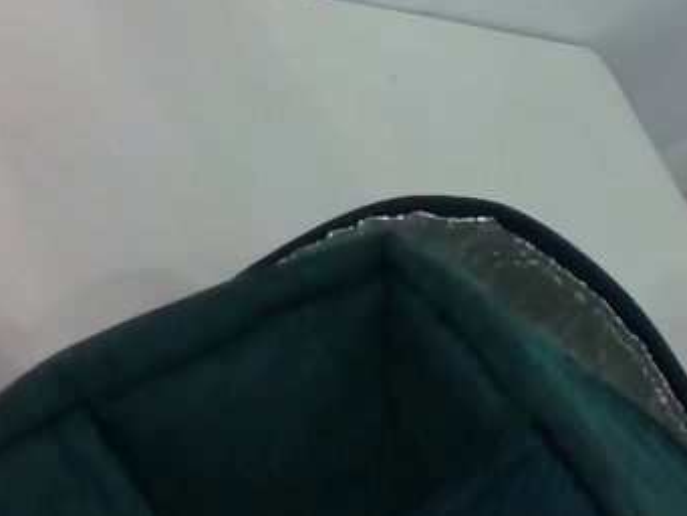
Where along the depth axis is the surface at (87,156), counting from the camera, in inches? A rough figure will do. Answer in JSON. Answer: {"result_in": 17}
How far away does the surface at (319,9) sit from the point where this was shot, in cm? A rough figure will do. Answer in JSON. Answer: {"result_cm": 62}
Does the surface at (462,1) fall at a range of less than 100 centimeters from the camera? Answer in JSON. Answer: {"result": true}
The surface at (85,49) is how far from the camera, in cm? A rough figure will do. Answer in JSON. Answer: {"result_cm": 46}
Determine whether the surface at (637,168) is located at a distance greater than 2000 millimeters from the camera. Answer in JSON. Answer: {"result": false}
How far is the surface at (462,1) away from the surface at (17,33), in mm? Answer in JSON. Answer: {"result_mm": 332}
